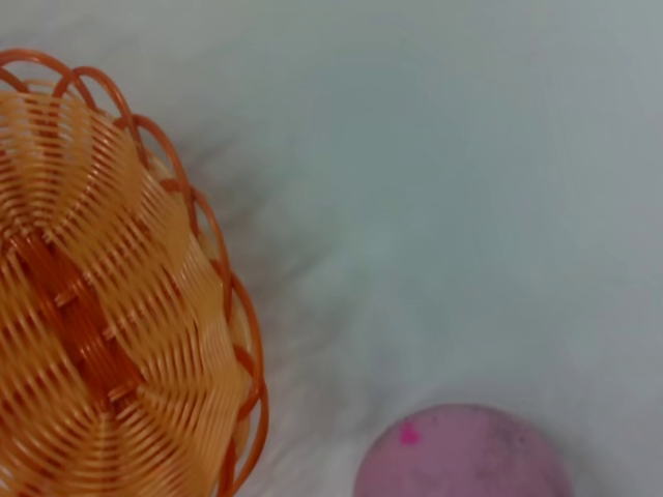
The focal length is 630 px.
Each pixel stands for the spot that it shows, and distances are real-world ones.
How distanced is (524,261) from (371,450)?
90 millimetres

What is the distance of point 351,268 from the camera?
0.769ft

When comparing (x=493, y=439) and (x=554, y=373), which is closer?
(x=493, y=439)

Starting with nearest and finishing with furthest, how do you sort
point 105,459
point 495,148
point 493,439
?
point 493,439
point 105,459
point 495,148

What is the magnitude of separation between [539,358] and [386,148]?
9.7 centimetres

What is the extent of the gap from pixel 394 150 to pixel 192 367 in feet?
0.368

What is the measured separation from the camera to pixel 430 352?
0.225 metres

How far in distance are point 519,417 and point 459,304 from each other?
43 millimetres

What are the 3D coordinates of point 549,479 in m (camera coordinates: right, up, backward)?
(0.057, -0.062, -0.170)

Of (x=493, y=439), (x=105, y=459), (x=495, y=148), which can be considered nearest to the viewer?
(x=493, y=439)

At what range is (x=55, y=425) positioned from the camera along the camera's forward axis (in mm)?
215

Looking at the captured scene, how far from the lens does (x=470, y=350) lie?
224mm

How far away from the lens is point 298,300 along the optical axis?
0.759 ft

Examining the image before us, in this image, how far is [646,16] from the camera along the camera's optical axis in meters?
0.262

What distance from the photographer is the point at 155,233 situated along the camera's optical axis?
0.227 m

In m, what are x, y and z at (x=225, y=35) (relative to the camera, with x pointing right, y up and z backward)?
(-0.048, 0.090, -0.266)

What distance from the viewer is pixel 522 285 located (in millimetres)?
231

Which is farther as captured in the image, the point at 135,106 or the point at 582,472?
the point at 135,106

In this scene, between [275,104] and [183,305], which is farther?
[275,104]

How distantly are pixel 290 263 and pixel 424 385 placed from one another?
6.6 centimetres

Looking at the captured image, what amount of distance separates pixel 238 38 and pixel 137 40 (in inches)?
1.69

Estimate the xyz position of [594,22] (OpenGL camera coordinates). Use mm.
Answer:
(106, 94, -262)

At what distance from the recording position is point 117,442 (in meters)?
0.212
